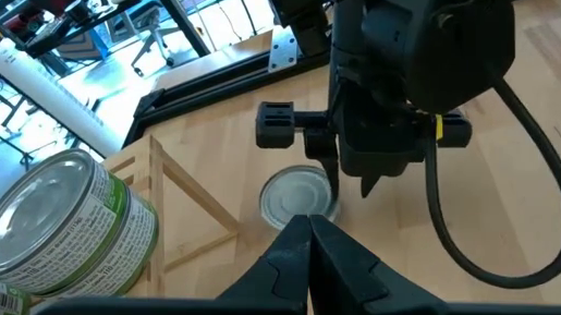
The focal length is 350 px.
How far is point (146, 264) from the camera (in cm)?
22.6
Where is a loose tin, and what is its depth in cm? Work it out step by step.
Location: (297, 197)
Opposite edges: (258, 202), (330, 190)
Span in the image = √((330 − 258)² + (202 − 190)²) = 73 px
Real span ≈ 8.2 cm
Depth = focal length × real span / span in the image = 350 × 8.2 / 73 = 39.3 cm
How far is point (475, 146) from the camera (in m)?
0.359
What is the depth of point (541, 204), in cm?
30.0
